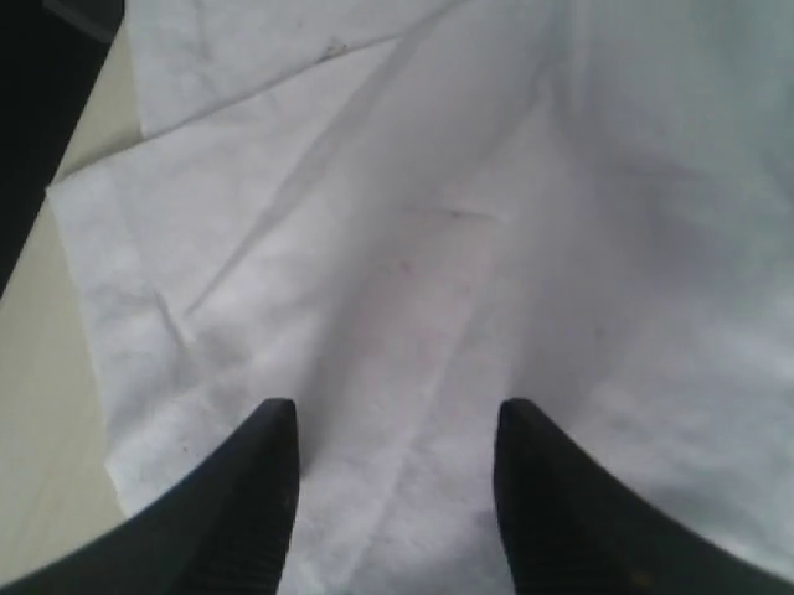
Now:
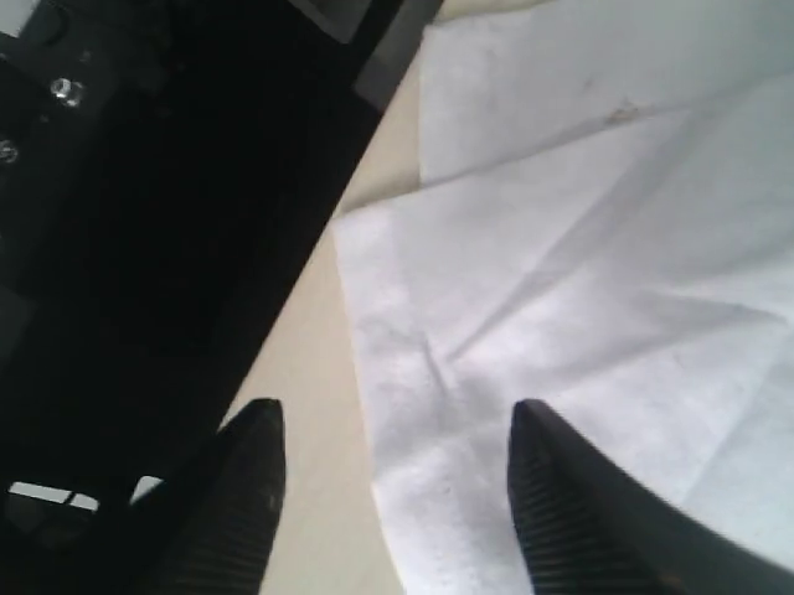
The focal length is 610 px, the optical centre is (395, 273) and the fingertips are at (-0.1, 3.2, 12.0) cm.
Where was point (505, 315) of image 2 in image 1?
[242, 256]
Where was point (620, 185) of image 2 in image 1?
[340, 115]
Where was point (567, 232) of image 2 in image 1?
[296, 166]
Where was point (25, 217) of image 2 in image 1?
out of view
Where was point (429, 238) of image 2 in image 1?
[156, 191]
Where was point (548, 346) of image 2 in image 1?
[288, 279]
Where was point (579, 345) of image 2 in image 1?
[317, 273]
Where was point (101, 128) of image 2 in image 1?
out of view
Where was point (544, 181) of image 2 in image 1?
[266, 120]
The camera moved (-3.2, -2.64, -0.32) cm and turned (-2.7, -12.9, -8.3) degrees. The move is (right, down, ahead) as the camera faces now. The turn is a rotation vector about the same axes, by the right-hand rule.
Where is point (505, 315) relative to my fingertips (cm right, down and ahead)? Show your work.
Same point in image 1: (242, 256)
Lens distortion: small
Corrected for the turn = (242, 256) rotated by (2.7, 12.9, 8.3) degrees = (388, 217)
Shift in x = 388 − 505 = -117 px
Pixels from centre = 388 − 395 = -7 px
Depth = (focal length × move right − pixels from centre × move ahead) ÷ shift = (610 × (-3.2) − (-7) × (-0.32)) ÷ (-117) = (-1952 − 2.24) ÷ (-117) = -1954.24 ÷ (-117) = 16.7 cm
Right of the camera = (x − centre x) × depth ÷ focal length = (505 − 395) × 16.7 ÷ 610 = 3.0 cm
Down from the camera = (y − centre y) × depth ÷ focal length = (315 − 273) × 16.7 ÷ 610 = 1.1 cm
From the fingertips = (right, down, depth) − fingertips = (3.0, 1.1, 16.7) − (-0.1, 3.2, 12.0) = (3.1, -2.1, 4.7) cm
Between the fingers? no
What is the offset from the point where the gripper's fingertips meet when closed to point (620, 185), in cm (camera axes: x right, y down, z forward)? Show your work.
Same point in image 1: (340, 115)
Lens distortion: small
Corrected for the turn = (340, 115) rotated by (2.7, 12.9, 8.3) degrees = (504, 86)
Shift in x = 504 − 620 = -116 px
Pixels from centre = 504 − 395 = 109 px
Depth = (focal length × move right − pixels from centre × move ahead) ÷ shift = (610 × (-3.2) − 109 × (-0.32)) ÷ (-116) = (-1952 − (-34.88)) ÷ (-116) = -1917.12 ÷ (-116) = 16.5 cm
Right of the camera = (x − centre x) × depth ÷ focal length = (620 − 395) × 16.5 ÷ 610 = 6.1 cm
Down from the camera = (y − centre y) × depth ÷ focal length = (185 − 273) × 16.5 ÷ 610 = -2.4 cm
From the fingertips = (right, down, depth) − fingertips = (6.1, -2.4, 16.5) − (-0.1, 3.2, 12.0) = (6.2, -5.6, 4.5) cm
Between the fingers? no
